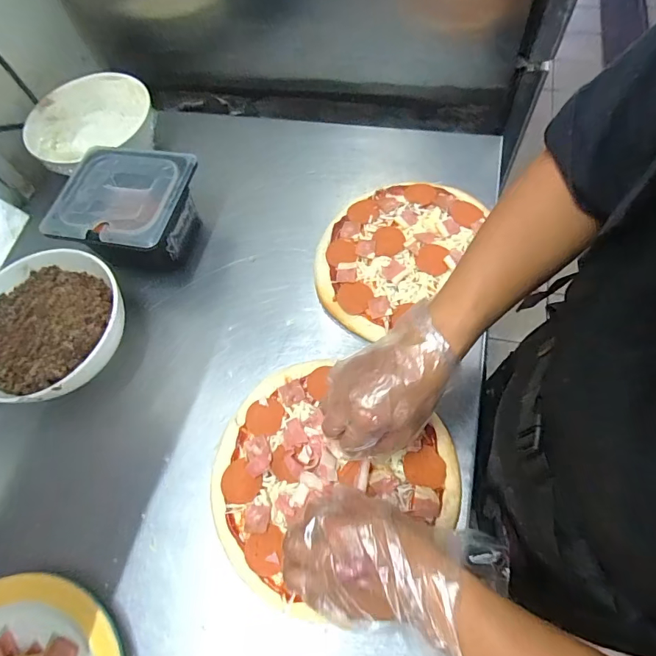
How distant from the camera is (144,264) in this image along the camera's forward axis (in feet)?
2.08

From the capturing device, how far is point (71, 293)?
21.35 inches

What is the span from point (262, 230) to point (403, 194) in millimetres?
213

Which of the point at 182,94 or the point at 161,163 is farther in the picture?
the point at 182,94

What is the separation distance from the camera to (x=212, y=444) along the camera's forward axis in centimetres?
50.5

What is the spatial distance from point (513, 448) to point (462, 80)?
2.014ft

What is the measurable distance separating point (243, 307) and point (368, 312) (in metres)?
0.18

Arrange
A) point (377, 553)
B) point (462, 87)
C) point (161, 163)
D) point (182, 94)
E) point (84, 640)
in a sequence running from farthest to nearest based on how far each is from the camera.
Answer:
point (182, 94)
point (462, 87)
point (161, 163)
point (84, 640)
point (377, 553)

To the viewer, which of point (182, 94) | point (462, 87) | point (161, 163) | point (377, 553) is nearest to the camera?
point (377, 553)

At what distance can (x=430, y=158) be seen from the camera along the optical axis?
2.234 feet

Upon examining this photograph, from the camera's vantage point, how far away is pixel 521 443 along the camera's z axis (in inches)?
12.80

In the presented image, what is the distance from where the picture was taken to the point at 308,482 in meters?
0.45

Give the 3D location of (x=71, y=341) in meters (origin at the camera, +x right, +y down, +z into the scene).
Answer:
(-0.307, 0.016, 0.505)

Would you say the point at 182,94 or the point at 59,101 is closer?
the point at 59,101

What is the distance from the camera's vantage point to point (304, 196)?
65.6cm

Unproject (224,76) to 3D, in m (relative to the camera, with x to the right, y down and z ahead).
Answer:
(-0.194, -0.471, 0.790)

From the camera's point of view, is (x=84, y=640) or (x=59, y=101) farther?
(x=59, y=101)

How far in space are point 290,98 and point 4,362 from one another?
0.62 m

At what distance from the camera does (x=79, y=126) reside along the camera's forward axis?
2.084 feet

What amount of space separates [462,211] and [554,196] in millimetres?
241

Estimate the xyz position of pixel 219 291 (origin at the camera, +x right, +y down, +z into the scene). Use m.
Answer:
(-0.156, -0.052, 0.605)

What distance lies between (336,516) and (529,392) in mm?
186

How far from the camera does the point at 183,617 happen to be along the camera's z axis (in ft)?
1.42
